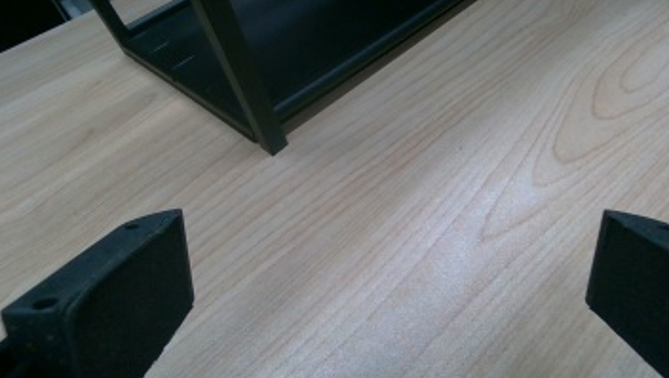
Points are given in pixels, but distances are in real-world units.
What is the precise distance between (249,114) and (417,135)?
0.065m

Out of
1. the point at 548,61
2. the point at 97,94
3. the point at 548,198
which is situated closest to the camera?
the point at 548,198

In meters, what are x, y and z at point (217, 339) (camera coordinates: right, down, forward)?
(-0.034, 0.043, 0.118)

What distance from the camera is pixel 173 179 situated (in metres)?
0.174

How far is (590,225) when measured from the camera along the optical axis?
11.7 centimetres

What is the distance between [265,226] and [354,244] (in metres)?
0.034

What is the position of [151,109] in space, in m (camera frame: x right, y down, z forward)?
(-0.095, -0.041, 0.217)

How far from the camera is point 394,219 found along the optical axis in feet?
0.441

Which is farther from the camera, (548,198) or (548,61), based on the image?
(548,61)

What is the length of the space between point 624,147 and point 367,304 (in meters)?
0.101

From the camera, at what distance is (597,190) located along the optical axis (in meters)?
0.125

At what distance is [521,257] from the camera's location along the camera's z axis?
4.53 inches

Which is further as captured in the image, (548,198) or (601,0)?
(601,0)

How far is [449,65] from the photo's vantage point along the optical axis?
0.189 meters

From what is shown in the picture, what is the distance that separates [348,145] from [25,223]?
139mm

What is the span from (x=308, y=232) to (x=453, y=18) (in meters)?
0.150

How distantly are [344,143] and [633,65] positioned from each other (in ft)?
0.393

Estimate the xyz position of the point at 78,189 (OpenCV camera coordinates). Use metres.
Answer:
(-0.112, 0.000, 0.183)

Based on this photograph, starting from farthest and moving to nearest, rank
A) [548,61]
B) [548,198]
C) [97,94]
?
[97,94], [548,61], [548,198]

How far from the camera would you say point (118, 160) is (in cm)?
19.1

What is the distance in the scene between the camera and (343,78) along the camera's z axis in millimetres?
181

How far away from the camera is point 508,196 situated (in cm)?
13.1

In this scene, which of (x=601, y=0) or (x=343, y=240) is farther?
(x=601, y=0)
